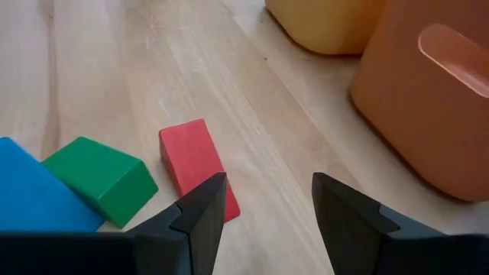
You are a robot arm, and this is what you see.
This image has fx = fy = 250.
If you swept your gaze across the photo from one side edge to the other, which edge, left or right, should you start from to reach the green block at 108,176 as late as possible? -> Right.
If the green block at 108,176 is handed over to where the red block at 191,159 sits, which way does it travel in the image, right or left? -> Right.
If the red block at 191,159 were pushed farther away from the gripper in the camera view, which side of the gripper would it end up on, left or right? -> Left.
